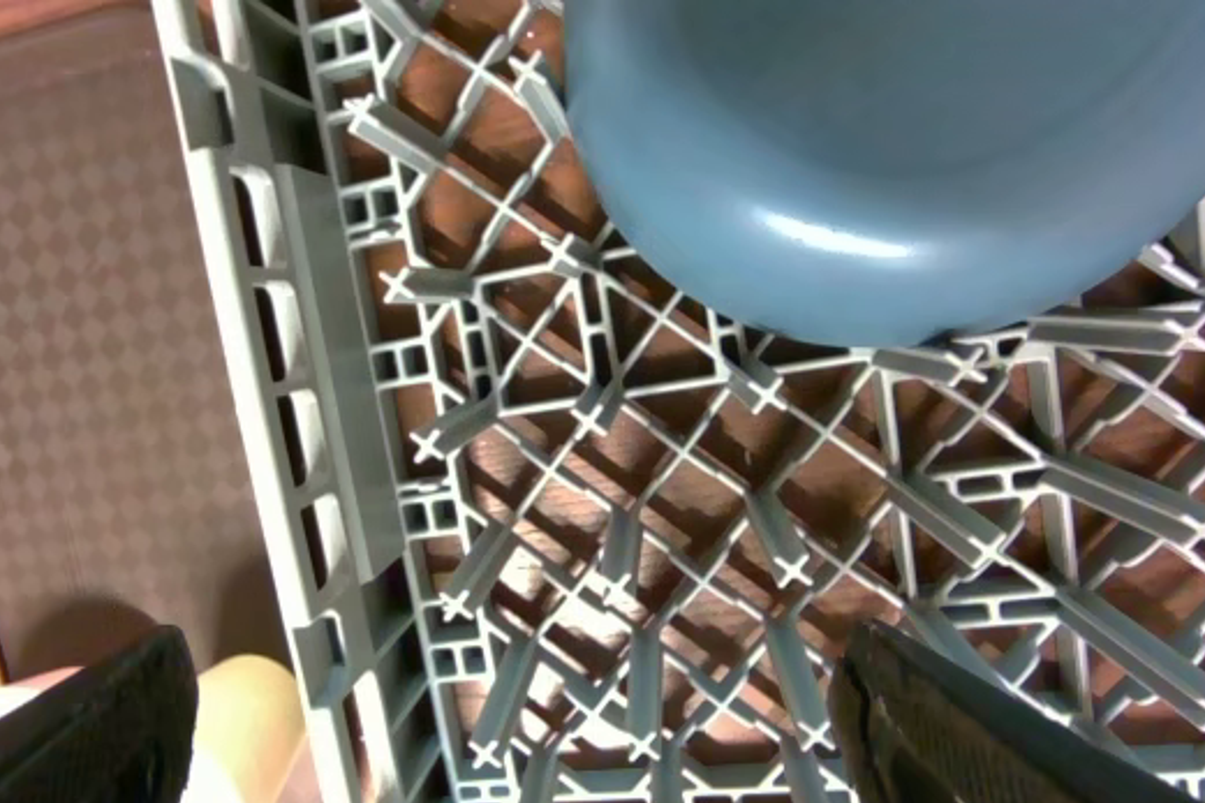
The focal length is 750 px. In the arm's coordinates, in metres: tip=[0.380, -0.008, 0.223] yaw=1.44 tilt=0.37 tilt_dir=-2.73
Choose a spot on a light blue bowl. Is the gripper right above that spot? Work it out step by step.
Light blue bowl: at (886, 170)
Spot straight below the gripper: (611, 437)
Gap right in the image ≈ 0.073 m
Gap up in the image ≈ 0.086 m
Image right, in the arm's axes = (cos(yaw), sin(yaw)) = (cos(1.44), sin(1.44)) = (0.130, 0.991)
Image up, in the arm's axes = (-sin(yaw), cos(yaw)) = (-0.991, 0.130)
Move = gap right × image right + gap up × image up = 0.073 × (0.130, 0.991) + 0.086 × (-0.991, 0.130) = (-0.076, 0.084) m
Goal = tip + move = (0.380, -0.008) + (-0.076, 0.084) = (0.304, 0.076) m
Length of the move = √((-0.076)² + 0.084²) = 0.113 m
Lined up (within 0.02 m)? 0.113 ≥ 0.02, so no
